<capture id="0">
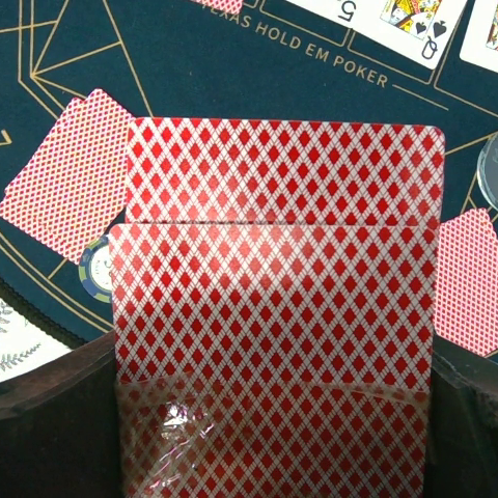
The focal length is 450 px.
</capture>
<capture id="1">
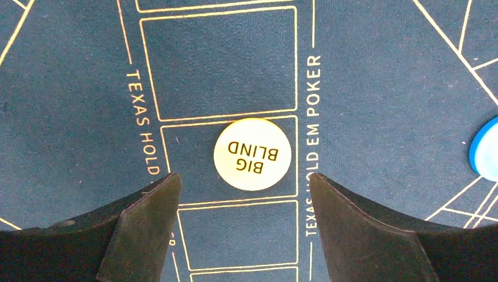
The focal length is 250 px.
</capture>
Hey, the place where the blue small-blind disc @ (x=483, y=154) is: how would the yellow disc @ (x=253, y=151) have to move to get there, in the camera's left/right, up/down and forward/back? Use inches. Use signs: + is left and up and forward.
-6.1, -0.1, +0.2

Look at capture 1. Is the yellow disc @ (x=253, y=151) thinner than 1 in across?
no

